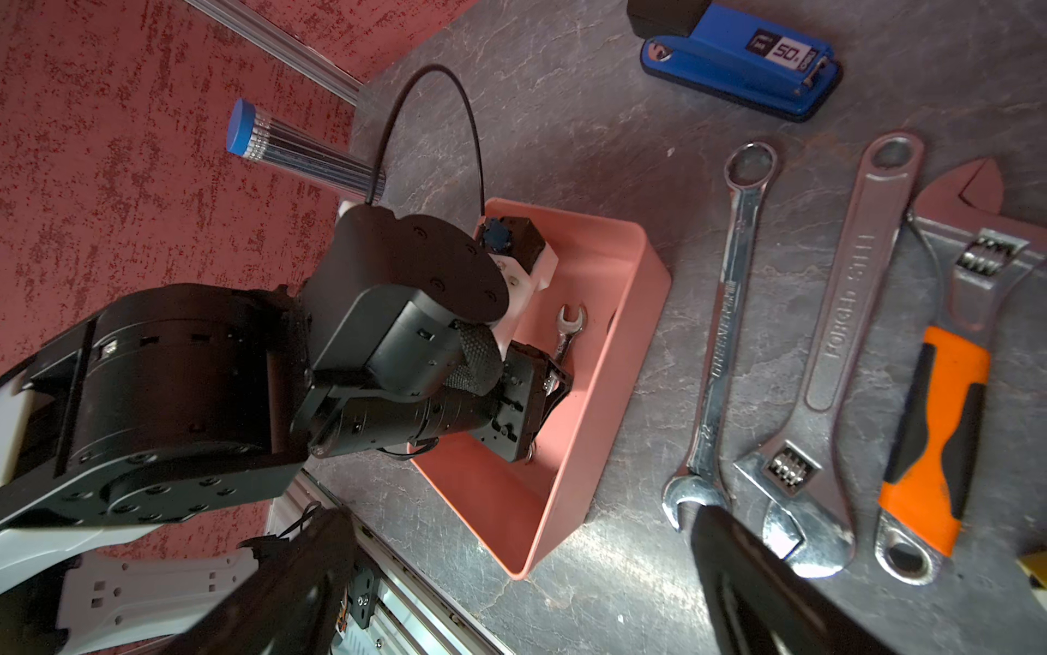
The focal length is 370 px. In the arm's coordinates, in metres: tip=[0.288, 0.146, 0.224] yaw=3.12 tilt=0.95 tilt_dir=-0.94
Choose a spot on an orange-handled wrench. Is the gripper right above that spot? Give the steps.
Orange-handled wrench: pixel (936, 453)
Spot straight below the gripper: (718, 464)
Gap right in the image ≈ 0.101 m
Gap up in the image ≈ 0.012 m
Image right, in the arm's axes = (cos(yaw), sin(yaw)) = (cos(3.12), sin(3.12)) = (-1.000, 0.022)
Image up, in the arm's axes = (-sin(yaw), cos(yaw)) = (-0.022, -1.000)
Move = gap right × image right + gap up × image up = 0.101 × (-1.000, 0.022) + 0.012 × (-0.022, -1.000) = (-0.101, -0.010) m
Goal = tip + move = (0.288, 0.146) + (-0.101, -0.010) = (0.187, 0.136) m
Length of the move = √((-0.101)² + (-0.010)²) = 0.101 m
Lined up (within 0.02 m)? 0.101 ≥ 0.02, so no
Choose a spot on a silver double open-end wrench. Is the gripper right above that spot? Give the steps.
Silver double open-end wrench: pixel (696, 485)
Spot straight below the gripper: (718, 464)
Gap right in the image ≈ -0.016 m
Gap up in the image ≈ -0.014 m
Image right, in the arm's axes = (cos(yaw), sin(yaw)) = (cos(3.12), sin(3.12)) = (-1.000, 0.022)
Image up, in the arm's axes = (-sin(yaw), cos(yaw)) = (-0.022, -1.000)
Move = gap right × image right + gap up × image up = -0.016 × (-1.000, 0.022) + (-0.014) × (-0.022, -1.000) = (0.016, 0.014) m
Goal = tip + move = (0.288, 0.146) + (0.016, 0.014) = (0.304, 0.160) m
Length of the move = √(0.016² + 0.014²) = 0.021 m
Lined up (within 0.02 m)? 0.021 ≥ 0.02, so no
